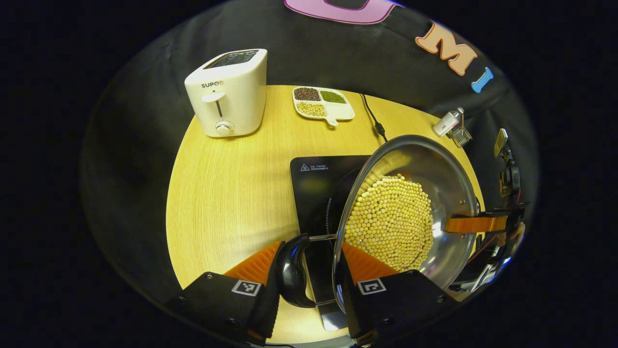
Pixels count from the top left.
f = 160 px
Need the closer of the spot at pixel [263, 175] and the spot at pixel [246, 222] to the camera.
(A) the spot at pixel [263, 175]
(B) the spot at pixel [246, 222]
(B) the spot at pixel [246, 222]
From this vantage point, how far off is the spot at pixel [255, 240]?
(A) 19.5 cm
(B) 36.6 cm
(A) 19.5 cm
am i right that the spot at pixel [406, 174] is further from camera than the spot at pixel [363, 126]
(A) No
(B) Yes
(A) No
How much distance separates the camera from the spot at pixel [229, 221]?
(A) 40.3 cm
(B) 20.0 cm
(B) 20.0 cm
How far away from the viewer does the spot at pixel [204, 117] sit?
(A) 11.8 cm
(B) 20.2 cm
(B) 20.2 cm
